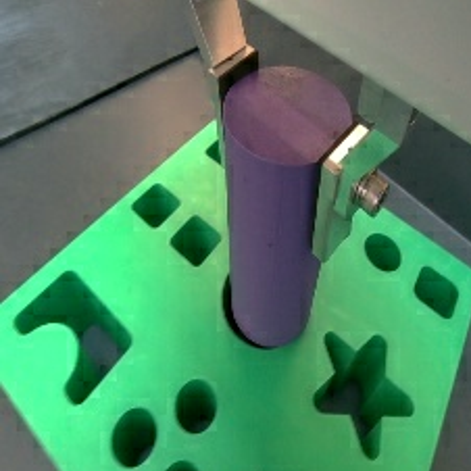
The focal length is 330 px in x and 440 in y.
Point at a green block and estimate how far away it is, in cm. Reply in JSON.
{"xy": [111, 417], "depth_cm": 16.3}
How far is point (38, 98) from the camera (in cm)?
33.9
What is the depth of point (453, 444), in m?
0.220
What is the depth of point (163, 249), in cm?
21.5
